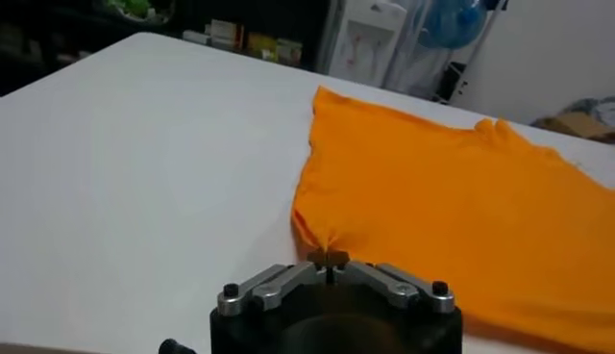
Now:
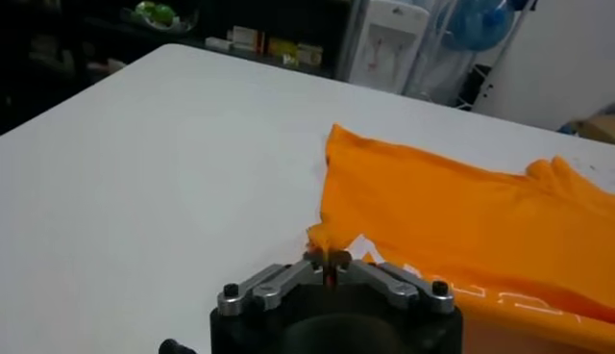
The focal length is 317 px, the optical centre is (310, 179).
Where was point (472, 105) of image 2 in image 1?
[448, 101]
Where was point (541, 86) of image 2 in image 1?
[513, 84]
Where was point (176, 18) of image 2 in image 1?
[151, 10]
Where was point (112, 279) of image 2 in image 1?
[78, 259]
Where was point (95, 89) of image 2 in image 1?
[62, 75]
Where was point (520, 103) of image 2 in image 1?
[493, 100]
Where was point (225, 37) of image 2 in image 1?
[203, 30]
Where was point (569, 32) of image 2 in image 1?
[537, 32]
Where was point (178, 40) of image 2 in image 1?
[152, 30]
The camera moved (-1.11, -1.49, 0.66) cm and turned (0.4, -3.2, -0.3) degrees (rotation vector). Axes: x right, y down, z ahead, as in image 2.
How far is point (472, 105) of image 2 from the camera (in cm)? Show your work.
Same point in image 1: (448, 101)
Lens distortion: small
Corrected for the turn = (448, 101) rotated by (-0.4, 3.2, 0.3) degrees = (470, 102)
Shift in y = 102 − 105 = -3 px, too small to triangulate
Depth by eye ≈ 176.4 cm
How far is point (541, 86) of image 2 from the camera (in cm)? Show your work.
Same point in image 1: (513, 84)
Lens distortion: small
Corrected for the turn = (513, 84) rotated by (-0.4, 3.2, 0.3) degrees = (539, 84)
Shift in x = 539 − 541 = -2 px, too small to triangulate
Depth by eye ≈ 199.7 cm
